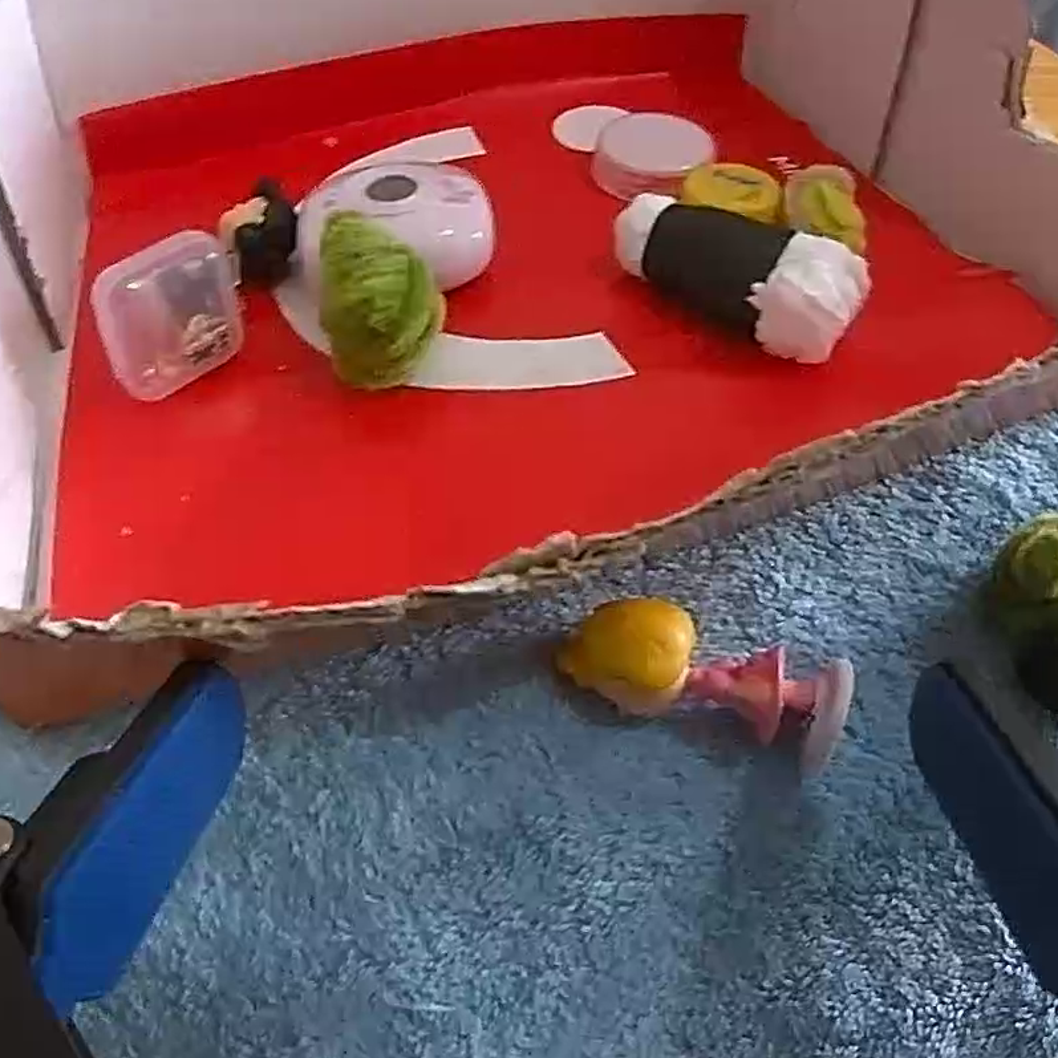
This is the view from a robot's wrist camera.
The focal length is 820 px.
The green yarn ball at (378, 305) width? roughly 0.026 m
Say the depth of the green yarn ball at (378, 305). roughly 0.163 m
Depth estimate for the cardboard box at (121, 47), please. roughly 0.215 m
